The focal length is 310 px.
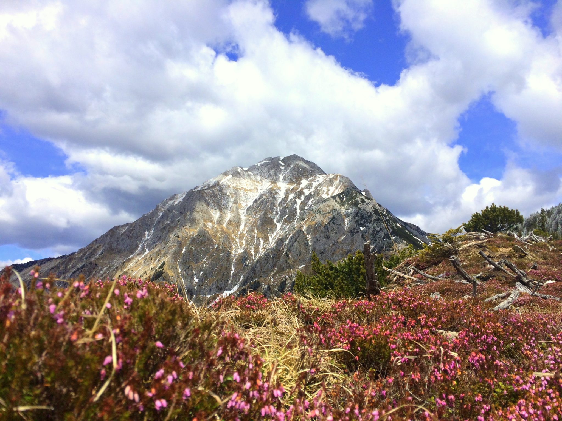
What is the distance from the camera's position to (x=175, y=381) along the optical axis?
82.3 inches

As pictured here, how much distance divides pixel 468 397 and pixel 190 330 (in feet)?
11.0

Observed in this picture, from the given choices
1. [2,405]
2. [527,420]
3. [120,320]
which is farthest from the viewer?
[527,420]

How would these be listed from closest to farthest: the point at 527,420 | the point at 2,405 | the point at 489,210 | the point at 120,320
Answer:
the point at 2,405
the point at 120,320
the point at 527,420
the point at 489,210

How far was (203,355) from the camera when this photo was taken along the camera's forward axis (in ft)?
7.83

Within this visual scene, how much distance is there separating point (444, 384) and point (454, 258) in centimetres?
982

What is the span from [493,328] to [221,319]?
494 cm

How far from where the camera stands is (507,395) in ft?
12.5

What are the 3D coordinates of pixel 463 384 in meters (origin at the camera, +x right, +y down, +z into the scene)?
(2.27, 2.17, 3.80)

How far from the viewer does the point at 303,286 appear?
14859mm

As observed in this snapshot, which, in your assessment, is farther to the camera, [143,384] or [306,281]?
[306,281]

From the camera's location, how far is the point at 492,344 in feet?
17.4

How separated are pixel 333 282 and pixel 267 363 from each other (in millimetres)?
8908

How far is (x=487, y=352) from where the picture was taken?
521 cm

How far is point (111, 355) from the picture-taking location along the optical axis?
184 centimetres

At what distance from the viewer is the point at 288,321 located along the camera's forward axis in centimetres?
600

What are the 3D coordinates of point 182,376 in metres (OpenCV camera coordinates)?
(-0.70, 1.17, 2.15)

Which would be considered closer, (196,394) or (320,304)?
(196,394)

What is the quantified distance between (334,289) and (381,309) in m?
4.19

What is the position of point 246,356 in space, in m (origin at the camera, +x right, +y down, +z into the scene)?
(-0.32, 1.38, 2.88)

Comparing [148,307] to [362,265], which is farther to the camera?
[362,265]

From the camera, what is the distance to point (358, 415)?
267 centimetres

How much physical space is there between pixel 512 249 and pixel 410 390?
72.4 feet
